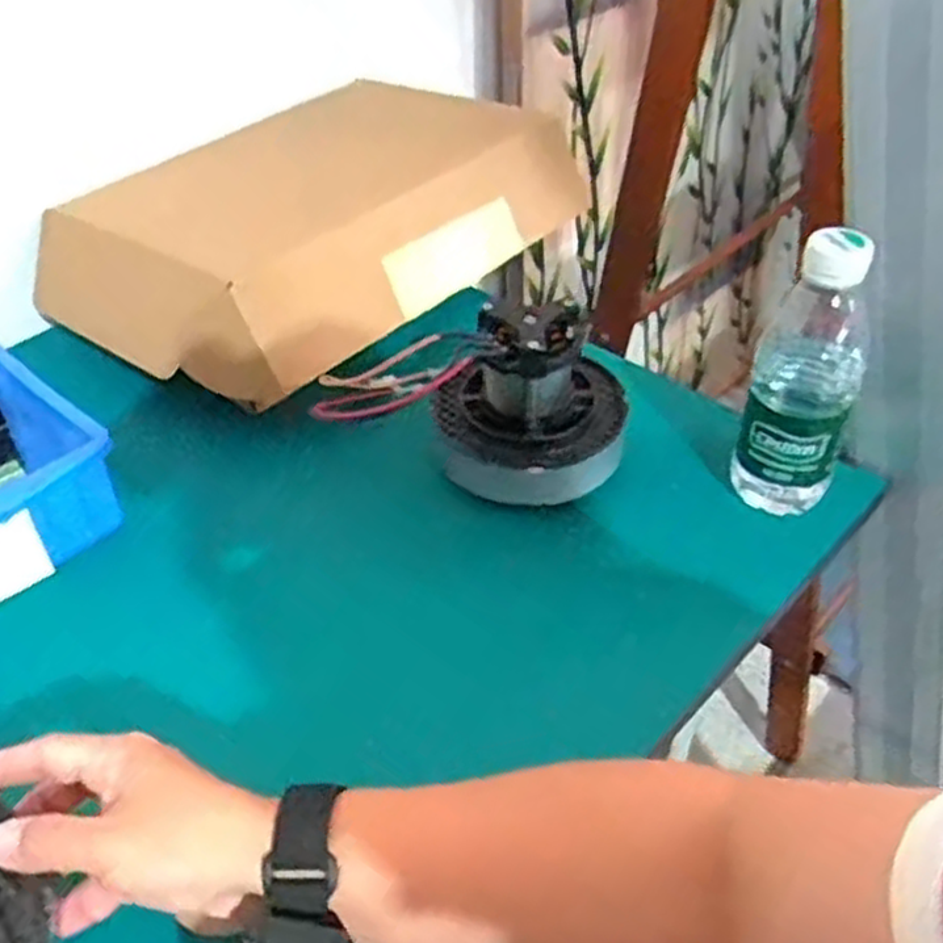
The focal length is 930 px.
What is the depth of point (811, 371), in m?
0.519
